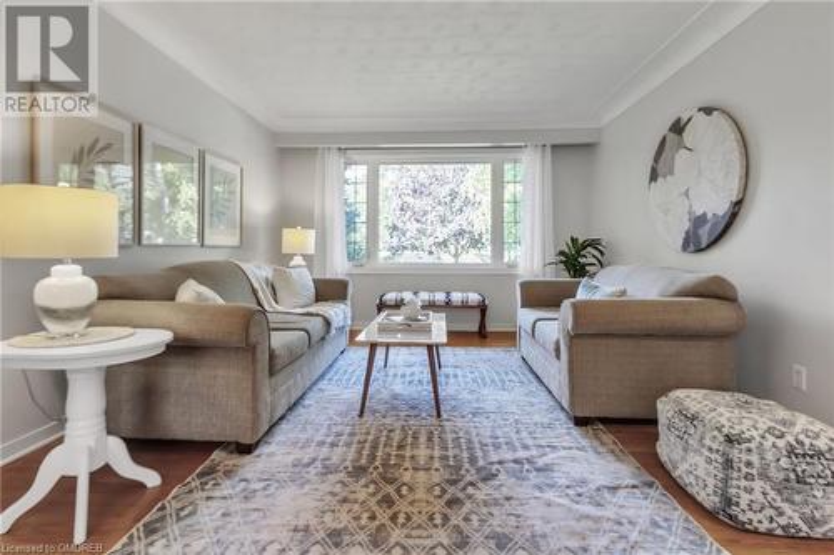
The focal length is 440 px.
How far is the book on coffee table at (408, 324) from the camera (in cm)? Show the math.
Edges: (378, 323), (431, 321)
Physical size: about 34.8 cm
Size in the image = sqrt((431 - 378)^2 + (323 - 321)^2) = 53 px
Distance from the camera = focal length * physical size / size in the image = 440 * 34.8 / 53 = 288.9 cm
